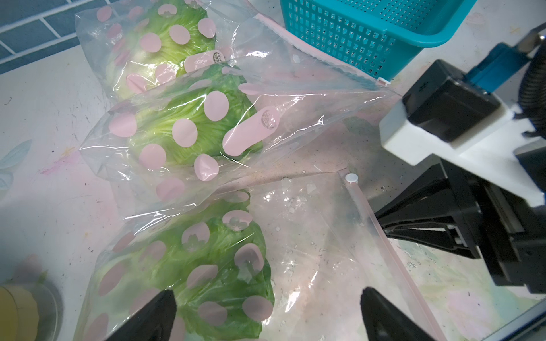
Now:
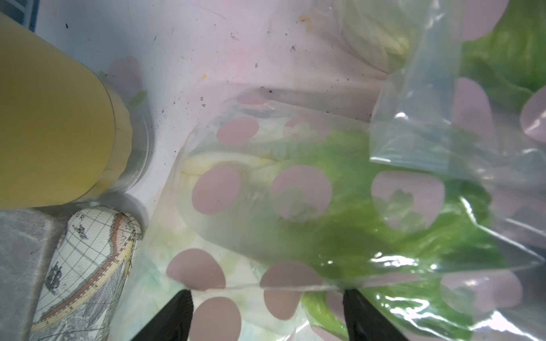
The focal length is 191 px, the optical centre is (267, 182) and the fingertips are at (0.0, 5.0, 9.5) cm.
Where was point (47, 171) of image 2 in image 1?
out of view
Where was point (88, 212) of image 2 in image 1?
out of view
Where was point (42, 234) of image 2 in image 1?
out of view
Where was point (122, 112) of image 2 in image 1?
[23, 294]
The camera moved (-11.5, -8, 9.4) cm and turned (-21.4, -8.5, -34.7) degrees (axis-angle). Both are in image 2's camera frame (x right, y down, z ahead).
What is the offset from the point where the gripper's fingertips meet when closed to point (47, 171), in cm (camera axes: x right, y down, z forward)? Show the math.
Same point in image 1: out of view, so can't triangulate
Depth by eye ≈ 11.3 cm
Right of the camera = (x − centre x) × depth / focal length = (47 − 267) × 11.3 / 191 = -13.0 cm
Down from the camera = (y − centre y) × depth / focal length = (171 − 182) × 11.3 / 191 = -0.7 cm
Offset = (right, down, depth) − fingertips = (-13.0, -0.7, 11.3) − (0.0, 5.0, 9.5) = (-13.0, -5.7, 1.8) cm
Between the fingers? no
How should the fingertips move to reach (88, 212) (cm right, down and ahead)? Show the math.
Same point in image 1: out of view, so can't triangulate
Depth by eye ≈ 16.6 cm
Right of the camera ≈ -15.6 cm
Down from the camera ≈ 2.4 cm
Offset = (right, down, depth) − fingertips = (-15.6, 2.4, 16.6) − (0.0, 5.0, 9.5) = (-15.6, -2.6, 7.1) cm
Between the fingers? no
